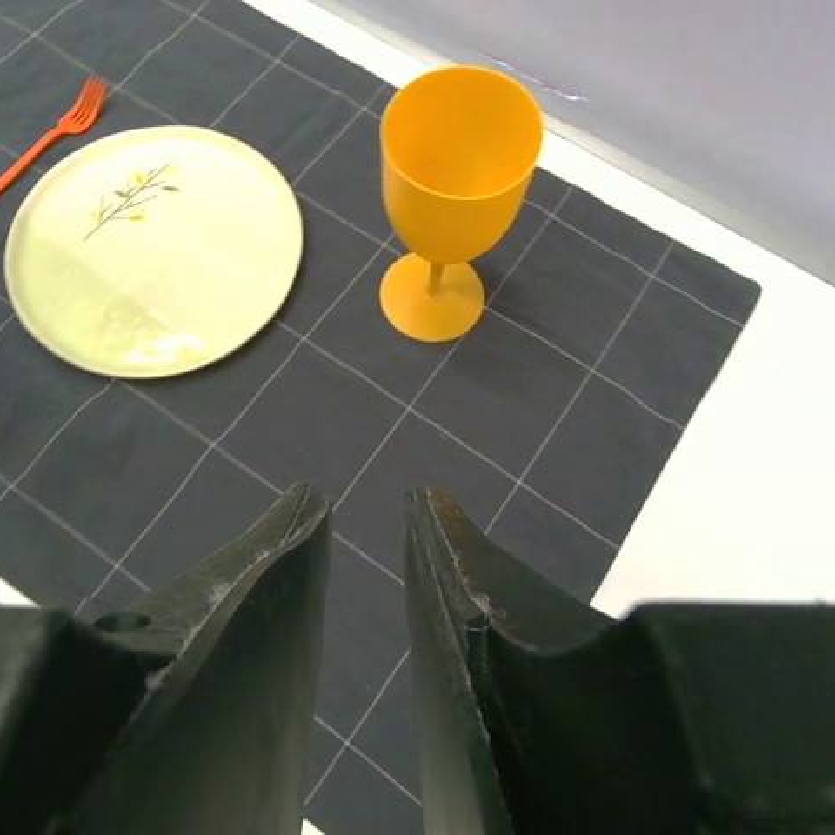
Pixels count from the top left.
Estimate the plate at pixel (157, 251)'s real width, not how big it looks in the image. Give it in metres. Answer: 0.211
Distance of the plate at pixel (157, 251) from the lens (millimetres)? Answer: 492
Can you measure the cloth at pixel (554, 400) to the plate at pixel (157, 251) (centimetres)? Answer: 30.1
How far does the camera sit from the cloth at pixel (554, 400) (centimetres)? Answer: 46.4
